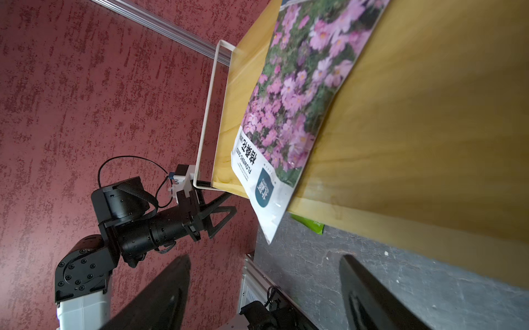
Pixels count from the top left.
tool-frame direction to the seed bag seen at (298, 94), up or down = up
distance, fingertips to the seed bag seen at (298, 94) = 9.6 cm
